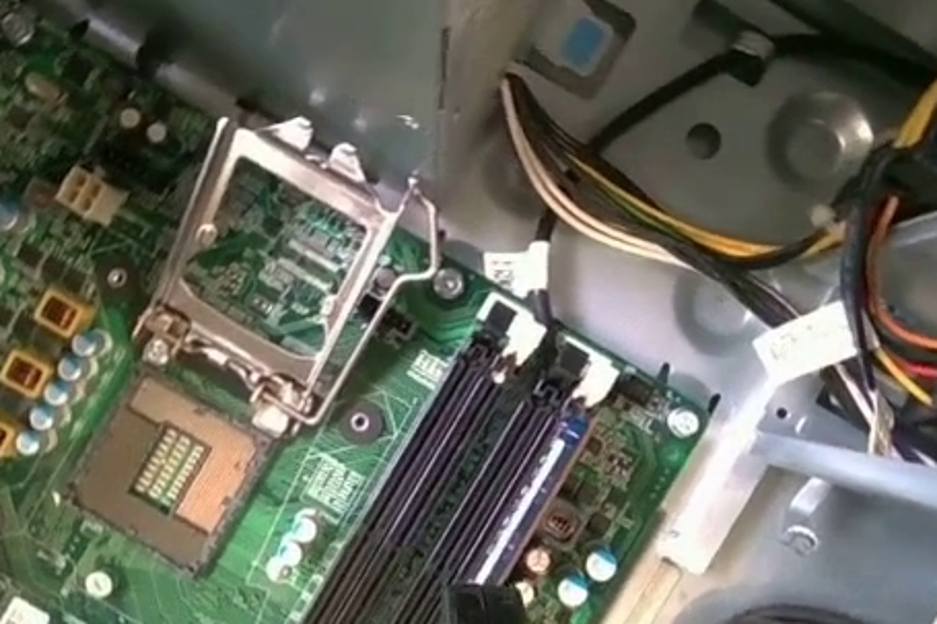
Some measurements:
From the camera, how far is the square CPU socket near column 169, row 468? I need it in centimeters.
21.7 cm.
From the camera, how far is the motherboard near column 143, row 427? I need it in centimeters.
21.6 cm.
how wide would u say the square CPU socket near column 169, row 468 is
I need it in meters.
0.041 m.
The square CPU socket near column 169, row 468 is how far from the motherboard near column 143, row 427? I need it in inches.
0.5 in.
